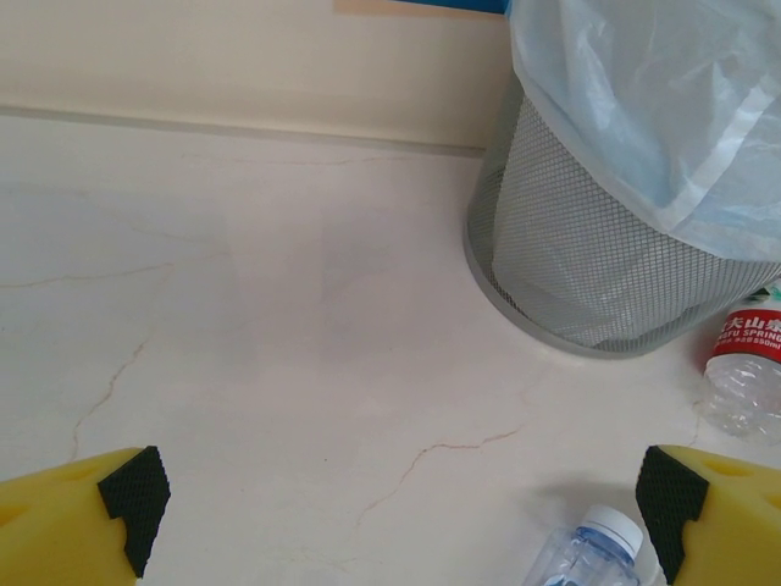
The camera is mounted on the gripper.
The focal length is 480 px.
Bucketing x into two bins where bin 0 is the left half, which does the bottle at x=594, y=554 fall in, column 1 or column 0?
Column 1.
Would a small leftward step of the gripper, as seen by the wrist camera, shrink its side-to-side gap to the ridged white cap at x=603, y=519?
No.
